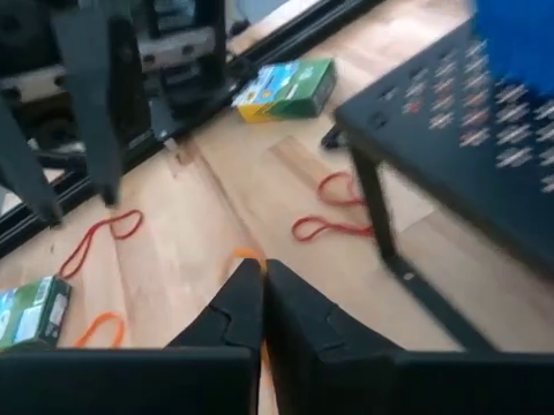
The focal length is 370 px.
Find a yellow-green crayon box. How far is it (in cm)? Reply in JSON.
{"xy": [286, 96], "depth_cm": 40.8}
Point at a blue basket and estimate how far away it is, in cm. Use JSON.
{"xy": [543, 34], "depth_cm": 11.1}
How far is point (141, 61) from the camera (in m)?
0.172
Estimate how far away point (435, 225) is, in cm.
26.8
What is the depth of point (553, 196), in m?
0.109
